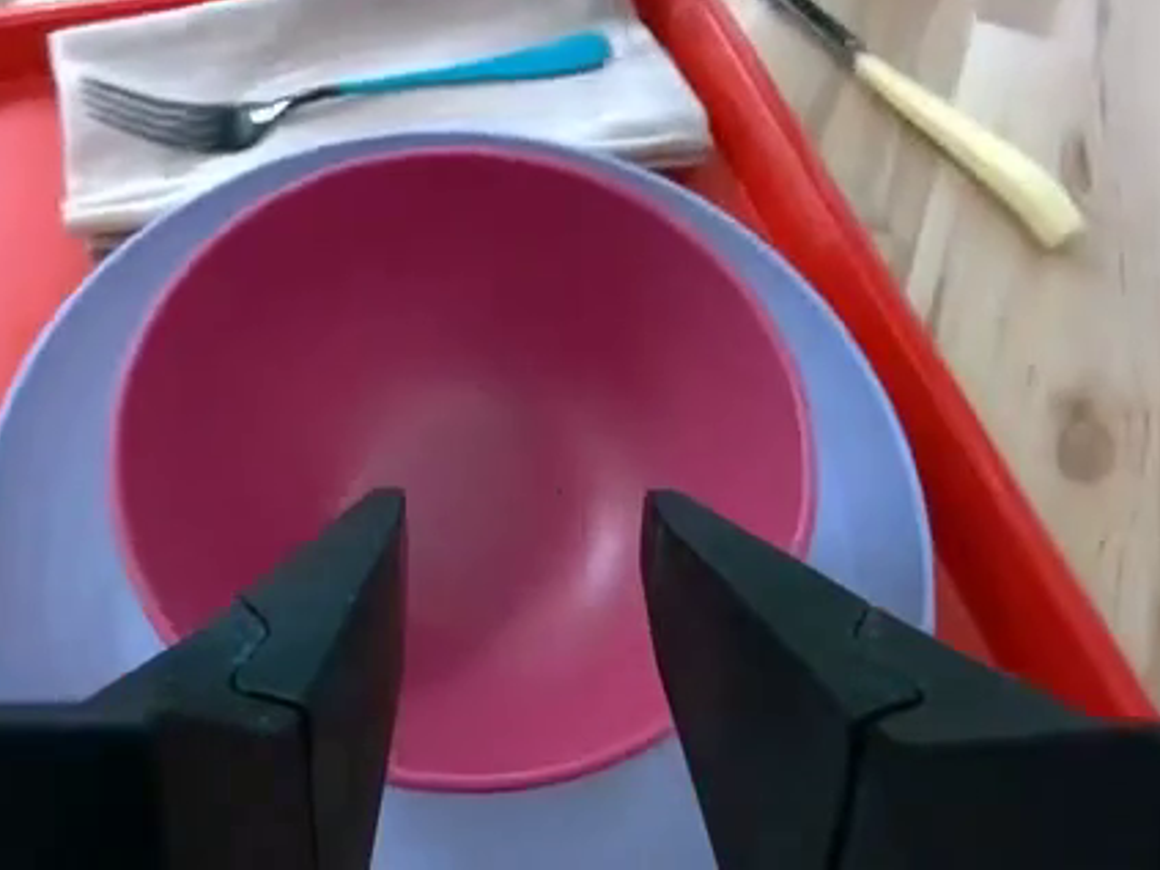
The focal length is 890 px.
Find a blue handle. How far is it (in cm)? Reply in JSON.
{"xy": [580, 50], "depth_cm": 36.4}
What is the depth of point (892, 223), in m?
0.337
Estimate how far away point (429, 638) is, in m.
0.230
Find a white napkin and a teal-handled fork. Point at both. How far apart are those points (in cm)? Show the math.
White napkin: at (445, 9), depth ≈ 36.7 cm
Teal-handled fork: at (204, 127), depth ≈ 33.7 cm
Offset in the image plane ≈ 10.8 cm
Depth offset = 36.7 - 33.7 = 3.0 cm
Total distance = √(offset in the image plane² + depth offset²) = √(10.8² + 3.0²) = 11.2 cm
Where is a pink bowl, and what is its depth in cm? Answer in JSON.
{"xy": [459, 333], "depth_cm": 25.0}
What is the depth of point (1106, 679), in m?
0.232
